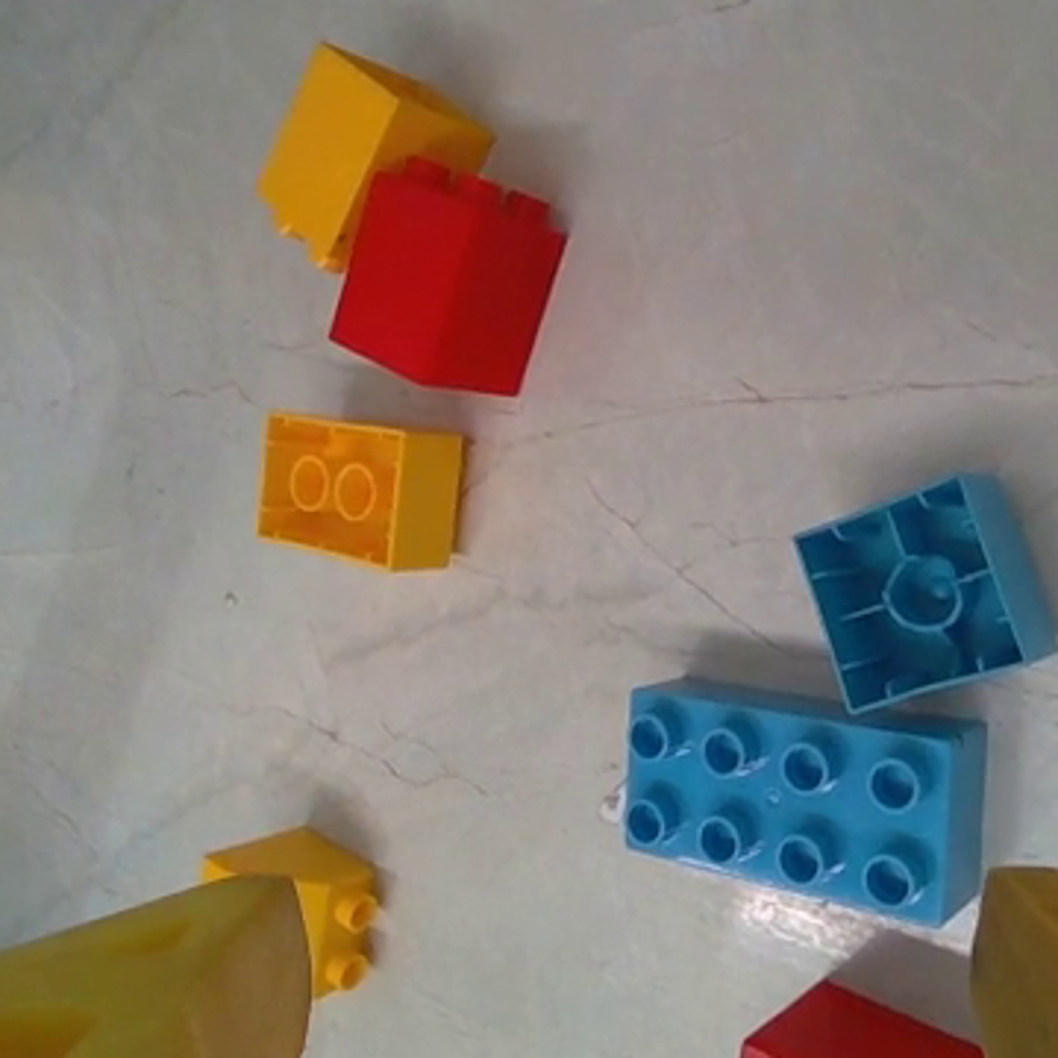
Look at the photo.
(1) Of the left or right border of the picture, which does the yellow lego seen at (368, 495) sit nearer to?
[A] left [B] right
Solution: A
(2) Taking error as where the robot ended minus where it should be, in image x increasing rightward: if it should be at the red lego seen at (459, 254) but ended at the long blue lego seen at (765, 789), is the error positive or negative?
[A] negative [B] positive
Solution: B
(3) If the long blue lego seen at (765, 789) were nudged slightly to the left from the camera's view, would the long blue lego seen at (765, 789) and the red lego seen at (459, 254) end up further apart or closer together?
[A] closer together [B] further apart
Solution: A
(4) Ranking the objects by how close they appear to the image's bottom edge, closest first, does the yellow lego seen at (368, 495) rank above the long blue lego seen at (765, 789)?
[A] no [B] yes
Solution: A
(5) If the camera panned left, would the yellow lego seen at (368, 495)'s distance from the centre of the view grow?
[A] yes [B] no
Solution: B
